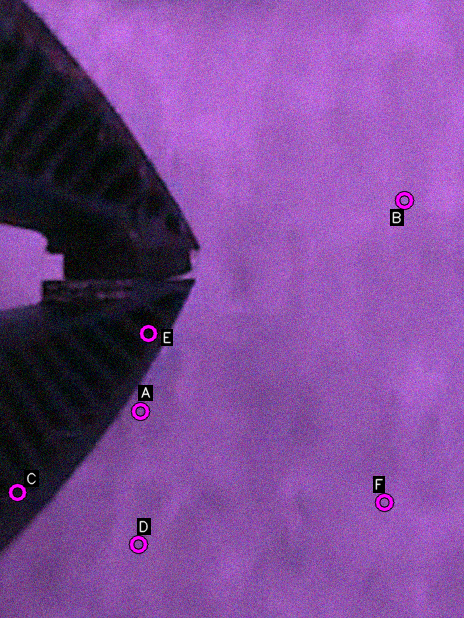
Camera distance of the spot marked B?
14.6 cm.
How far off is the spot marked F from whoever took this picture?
14.7 cm.
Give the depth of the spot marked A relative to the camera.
15.5 cm.
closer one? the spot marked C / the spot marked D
The spot marked C.
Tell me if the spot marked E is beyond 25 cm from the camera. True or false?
False.
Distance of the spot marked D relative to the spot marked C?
6.1 cm.
